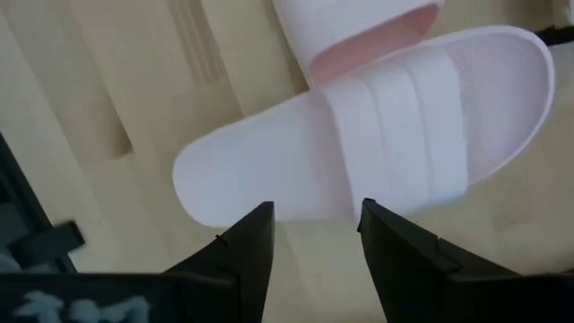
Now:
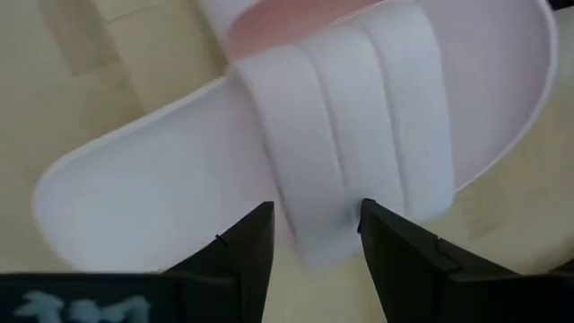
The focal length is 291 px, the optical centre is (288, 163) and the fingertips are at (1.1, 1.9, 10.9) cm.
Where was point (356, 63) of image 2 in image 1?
[398, 89]
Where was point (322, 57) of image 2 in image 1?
[376, 86]
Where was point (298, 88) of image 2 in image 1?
[360, 106]
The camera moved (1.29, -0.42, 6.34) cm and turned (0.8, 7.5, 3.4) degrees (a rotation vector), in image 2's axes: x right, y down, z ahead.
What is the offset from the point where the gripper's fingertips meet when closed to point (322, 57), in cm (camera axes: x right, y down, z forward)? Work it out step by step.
Same point in image 1: (376, 86)
Lens distortion: small
With the camera's turn undone = (376, 86) rotated by (-0.8, -7.5, -3.4) degrees = (331, 89)
Shift in y = 89 - 57 = 32 px
Pixels from centre = 89 - 163 = -74 px
Depth = (focal length * move down - pixels from centre * move ahead) / shift = (291 * (-0.42) - (-74) * 6.34) / 32 = (-122.22 - (-469.16)) / 32 = 346.94 / 32 = 10.8 cm
Right of the camera = (x - centre x) * depth / focal length = (322 - 288) * 10.8 / 291 = 1.3 cm
Down from the camera = (y - centre y) * depth / focal length = (57 - 163) * 10.8 / 291 = -3.9 cm
From the fingertips = (right, down, depth) - fingertips = (1.3, -3.9, 10.8) - (1.1, 1.9, 10.9) = (0.2, -5.8, -0.1) cm
Would the fingertips close on that exact spot? no
